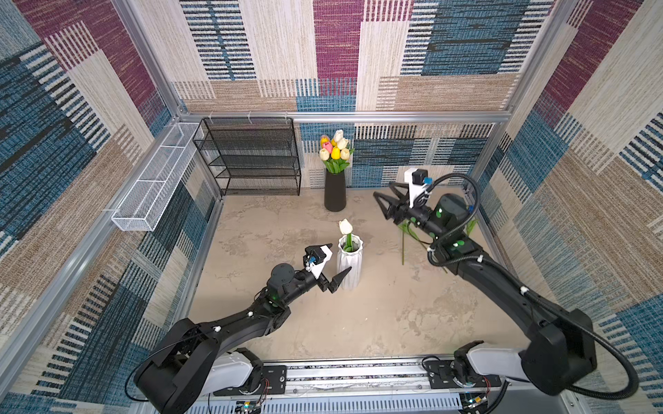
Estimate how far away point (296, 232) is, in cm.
108.6
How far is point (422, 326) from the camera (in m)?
0.845
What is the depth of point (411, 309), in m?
0.881
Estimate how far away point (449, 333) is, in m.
0.835
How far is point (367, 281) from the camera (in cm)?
94.8
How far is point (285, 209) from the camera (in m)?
1.172
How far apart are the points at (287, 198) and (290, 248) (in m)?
0.268
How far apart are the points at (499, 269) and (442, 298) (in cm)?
42.9
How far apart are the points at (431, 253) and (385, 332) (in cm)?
37.0
